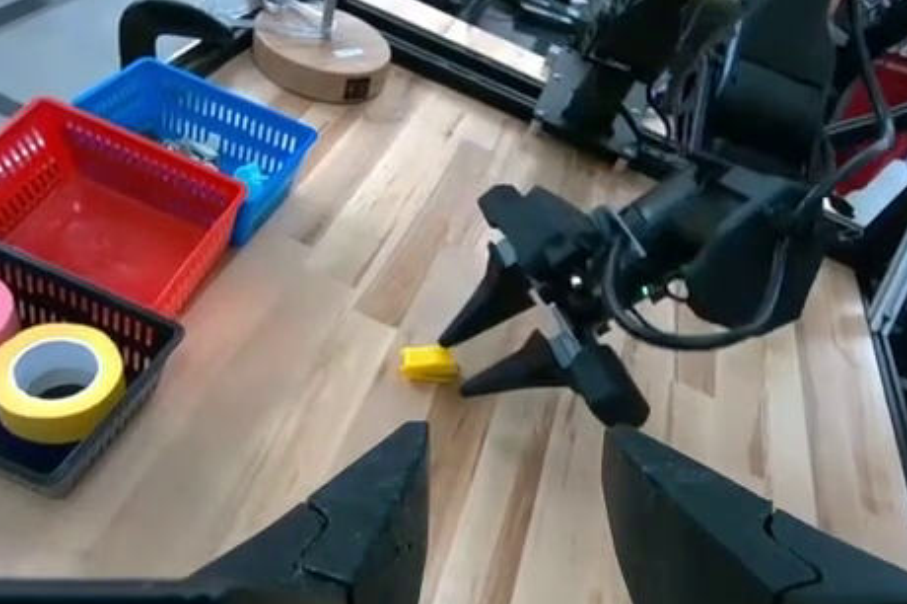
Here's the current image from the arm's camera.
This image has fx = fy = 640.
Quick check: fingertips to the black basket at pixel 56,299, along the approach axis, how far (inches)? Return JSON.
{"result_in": 10.2}
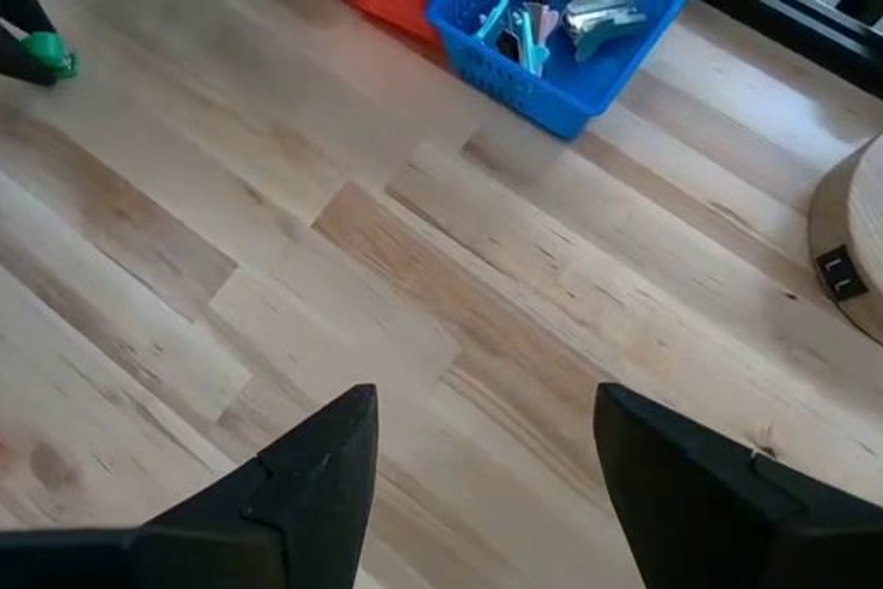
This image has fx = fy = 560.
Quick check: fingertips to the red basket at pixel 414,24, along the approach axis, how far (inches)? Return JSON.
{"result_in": 11.2}
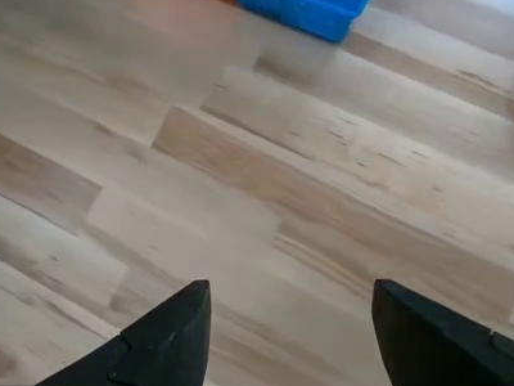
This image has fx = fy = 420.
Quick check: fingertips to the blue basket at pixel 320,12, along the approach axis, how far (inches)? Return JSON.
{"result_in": 8.5}
